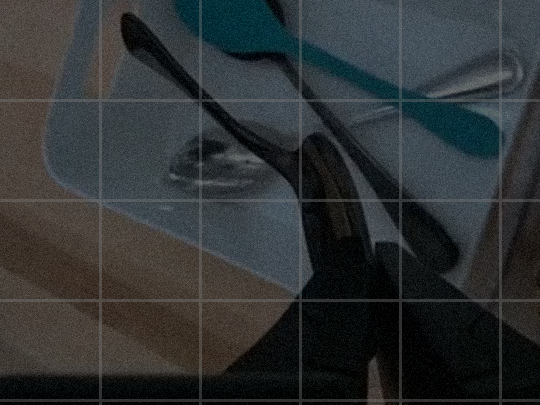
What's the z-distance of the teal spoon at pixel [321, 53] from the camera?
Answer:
around 0.275 m
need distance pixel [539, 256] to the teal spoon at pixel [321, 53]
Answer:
around 0.146 m
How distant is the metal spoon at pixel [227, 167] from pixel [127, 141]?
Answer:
around 0.053 m
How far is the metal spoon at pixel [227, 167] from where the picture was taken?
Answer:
around 0.301 m
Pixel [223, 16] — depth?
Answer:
around 0.285 m
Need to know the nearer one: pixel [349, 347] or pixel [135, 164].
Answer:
pixel [349, 347]
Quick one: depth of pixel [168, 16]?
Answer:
around 0.292 m
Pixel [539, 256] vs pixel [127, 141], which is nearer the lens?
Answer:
pixel [539, 256]
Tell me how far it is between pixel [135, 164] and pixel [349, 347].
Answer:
around 0.253 m
